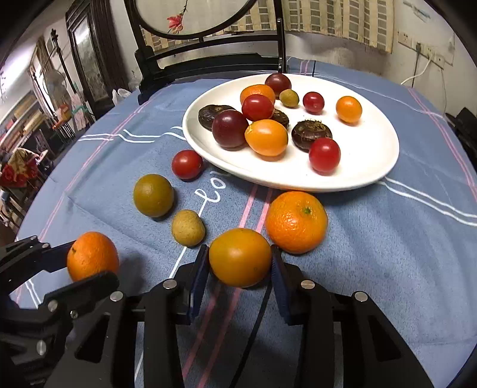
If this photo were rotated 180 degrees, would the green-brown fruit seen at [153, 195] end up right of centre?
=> yes
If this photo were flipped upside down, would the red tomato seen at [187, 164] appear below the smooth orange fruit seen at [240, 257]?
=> yes
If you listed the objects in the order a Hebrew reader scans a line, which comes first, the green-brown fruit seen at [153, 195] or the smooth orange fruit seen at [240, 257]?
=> the smooth orange fruit
